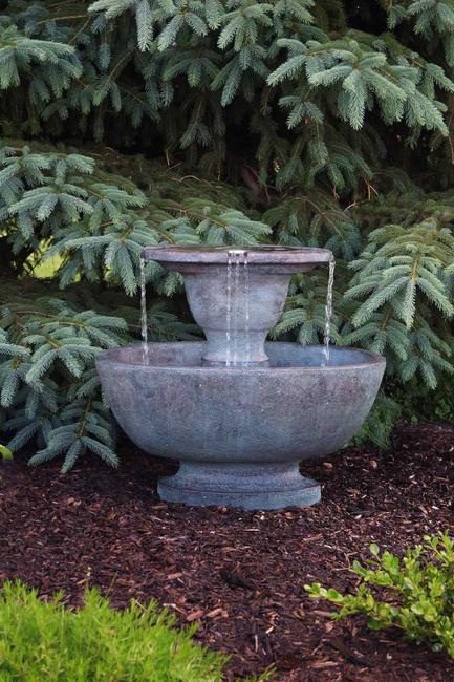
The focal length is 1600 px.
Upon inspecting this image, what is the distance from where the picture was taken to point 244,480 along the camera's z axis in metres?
6.97

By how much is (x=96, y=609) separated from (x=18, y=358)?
284cm

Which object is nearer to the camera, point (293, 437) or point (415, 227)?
point (293, 437)

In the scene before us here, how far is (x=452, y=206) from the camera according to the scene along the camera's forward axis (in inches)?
356

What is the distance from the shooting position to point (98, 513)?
682 centimetres

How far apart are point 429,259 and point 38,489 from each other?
83.7 inches

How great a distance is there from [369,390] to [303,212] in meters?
2.47

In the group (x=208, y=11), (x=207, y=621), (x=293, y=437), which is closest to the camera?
(x=207, y=621)

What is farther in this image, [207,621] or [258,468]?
[258,468]

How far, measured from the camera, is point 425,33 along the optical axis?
873 cm

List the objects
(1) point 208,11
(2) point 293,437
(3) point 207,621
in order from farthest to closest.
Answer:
(1) point 208,11 > (2) point 293,437 > (3) point 207,621

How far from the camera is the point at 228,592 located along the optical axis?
5688 mm

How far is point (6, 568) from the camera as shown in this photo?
19.5 feet

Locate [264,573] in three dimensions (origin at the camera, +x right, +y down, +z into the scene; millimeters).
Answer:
(140, 863, 5941)

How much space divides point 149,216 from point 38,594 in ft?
9.91

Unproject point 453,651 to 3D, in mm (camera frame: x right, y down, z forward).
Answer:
(682, 933, 4816)

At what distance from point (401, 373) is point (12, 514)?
2.24 meters

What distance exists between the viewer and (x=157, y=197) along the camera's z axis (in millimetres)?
8650

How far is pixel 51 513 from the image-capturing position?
269 inches

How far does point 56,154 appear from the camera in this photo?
818cm

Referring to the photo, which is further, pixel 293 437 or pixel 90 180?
pixel 90 180

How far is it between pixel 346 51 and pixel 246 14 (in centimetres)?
55

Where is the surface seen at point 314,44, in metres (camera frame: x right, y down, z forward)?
(0.43, -1.47, 7.92)
